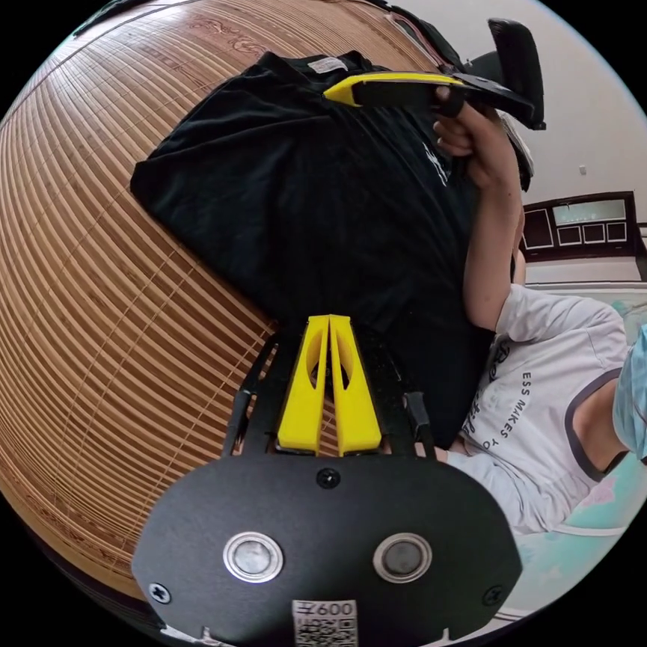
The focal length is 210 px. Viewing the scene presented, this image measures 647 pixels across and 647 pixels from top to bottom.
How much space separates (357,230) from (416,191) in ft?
0.558

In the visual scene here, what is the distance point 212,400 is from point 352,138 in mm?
374

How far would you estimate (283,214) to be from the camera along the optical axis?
19.6 centimetres

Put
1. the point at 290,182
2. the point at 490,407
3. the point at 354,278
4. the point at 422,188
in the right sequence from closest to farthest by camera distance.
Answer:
the point at 290,182 → the point at 354,278 → the point at 422,188 → the point at 490,407

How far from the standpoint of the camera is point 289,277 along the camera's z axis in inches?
8.11

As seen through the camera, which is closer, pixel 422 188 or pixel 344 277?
pixel 344 277

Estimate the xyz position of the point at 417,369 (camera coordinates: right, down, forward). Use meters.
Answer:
(0.159, 0.079, 0.330)

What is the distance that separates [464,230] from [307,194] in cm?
39.7

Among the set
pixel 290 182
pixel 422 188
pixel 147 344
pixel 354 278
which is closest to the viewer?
pixel 147 344

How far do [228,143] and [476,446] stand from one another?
0.745 meters

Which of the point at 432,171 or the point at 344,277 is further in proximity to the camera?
the point at 432,171

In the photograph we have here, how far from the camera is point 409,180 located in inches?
11.39

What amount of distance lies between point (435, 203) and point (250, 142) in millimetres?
336

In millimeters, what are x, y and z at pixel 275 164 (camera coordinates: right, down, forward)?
(-53, -172, 187)

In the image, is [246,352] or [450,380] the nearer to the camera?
[246,352]

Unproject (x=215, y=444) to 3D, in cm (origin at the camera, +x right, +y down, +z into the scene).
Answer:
(-11.2, 12.6, 18.1)

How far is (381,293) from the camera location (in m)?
0.271

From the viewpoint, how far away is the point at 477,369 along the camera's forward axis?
0.481 meters

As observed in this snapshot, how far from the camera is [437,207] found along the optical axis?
33.1cm

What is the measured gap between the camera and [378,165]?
255 mm

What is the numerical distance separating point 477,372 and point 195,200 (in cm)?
68.5

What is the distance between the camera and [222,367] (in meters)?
0.187

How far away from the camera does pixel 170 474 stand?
0.500 feet
